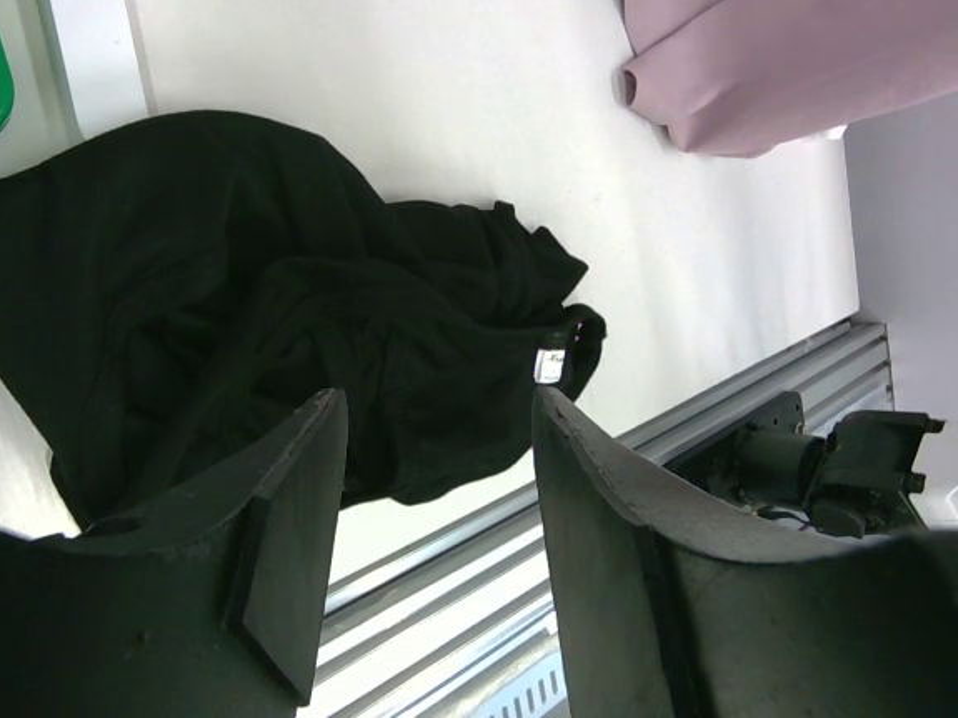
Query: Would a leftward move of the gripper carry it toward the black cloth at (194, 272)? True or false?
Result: true
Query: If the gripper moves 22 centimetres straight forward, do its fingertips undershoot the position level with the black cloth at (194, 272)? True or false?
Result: false
